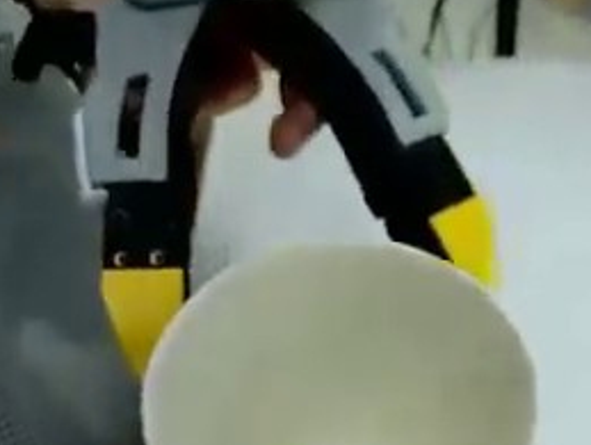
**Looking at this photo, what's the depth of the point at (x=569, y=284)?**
Approximately 24.1 cm.

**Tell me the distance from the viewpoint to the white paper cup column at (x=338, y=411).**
About 11.1 cm from the camera.

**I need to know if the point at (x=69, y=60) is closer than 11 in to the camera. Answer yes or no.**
yes

